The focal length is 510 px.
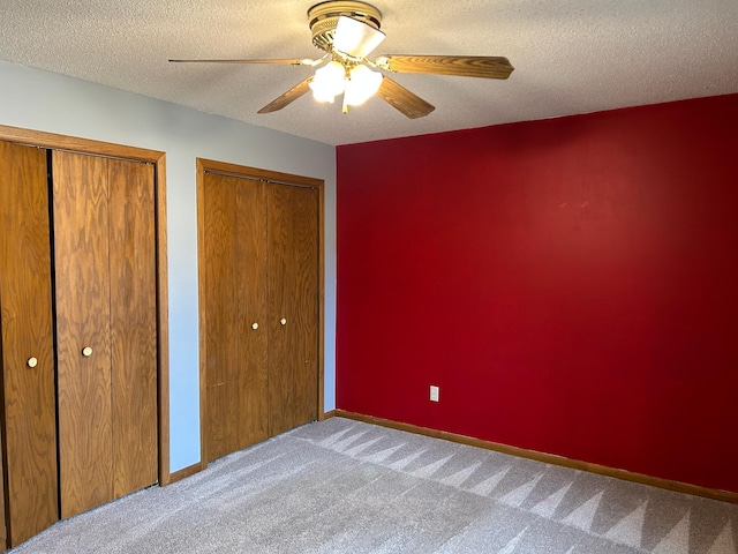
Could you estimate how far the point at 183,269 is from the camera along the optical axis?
10.5 feet

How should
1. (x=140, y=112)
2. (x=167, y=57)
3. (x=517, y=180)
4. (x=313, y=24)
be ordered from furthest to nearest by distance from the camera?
1. (x=517, y=180)
2. (x=140, y=112)
3. (x=167, y=57)
4. (x=313, y=24)

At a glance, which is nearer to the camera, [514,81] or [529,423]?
[514,81]

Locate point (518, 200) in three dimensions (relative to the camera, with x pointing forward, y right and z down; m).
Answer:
(3.54, 1.03, -0.53)

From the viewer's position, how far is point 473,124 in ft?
11.7

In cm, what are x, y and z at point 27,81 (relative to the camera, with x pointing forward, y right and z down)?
(243, -162, -92)

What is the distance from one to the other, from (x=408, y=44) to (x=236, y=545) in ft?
7.93

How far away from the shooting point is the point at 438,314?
3.90 m

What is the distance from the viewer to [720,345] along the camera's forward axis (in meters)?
2.94

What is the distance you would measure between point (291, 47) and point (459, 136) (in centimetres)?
184

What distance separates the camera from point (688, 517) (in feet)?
9.04

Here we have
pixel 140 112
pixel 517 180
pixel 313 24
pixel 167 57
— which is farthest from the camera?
pixel 517 180

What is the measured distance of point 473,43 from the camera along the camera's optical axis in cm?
211

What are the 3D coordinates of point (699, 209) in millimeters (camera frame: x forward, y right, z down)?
(2961, 1903, -388)

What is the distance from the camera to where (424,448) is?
3727 mm

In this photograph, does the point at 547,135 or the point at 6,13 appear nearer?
the point at 6,13

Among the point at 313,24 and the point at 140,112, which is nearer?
the point at 313,24

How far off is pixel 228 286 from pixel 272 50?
1.75 m

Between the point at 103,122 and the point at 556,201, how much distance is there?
2751 mm

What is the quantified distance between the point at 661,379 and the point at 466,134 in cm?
205

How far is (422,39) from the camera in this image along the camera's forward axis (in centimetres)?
209

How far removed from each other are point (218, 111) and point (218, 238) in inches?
31.8

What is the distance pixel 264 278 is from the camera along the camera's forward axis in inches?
148
